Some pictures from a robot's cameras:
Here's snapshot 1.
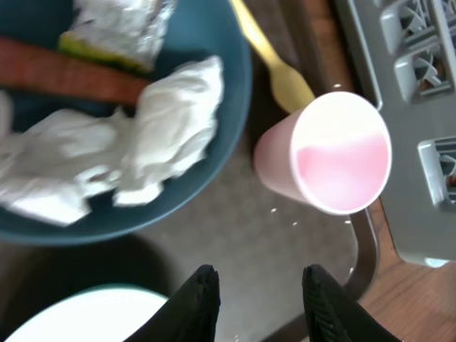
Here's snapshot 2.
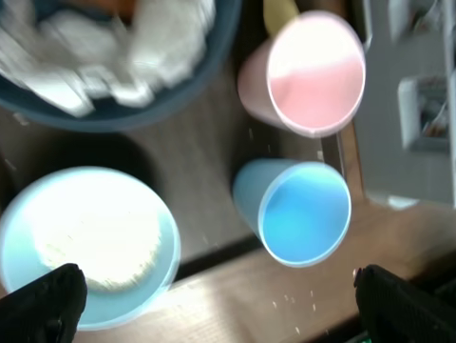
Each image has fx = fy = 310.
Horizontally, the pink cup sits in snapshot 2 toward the right.
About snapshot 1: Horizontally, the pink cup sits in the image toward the right.
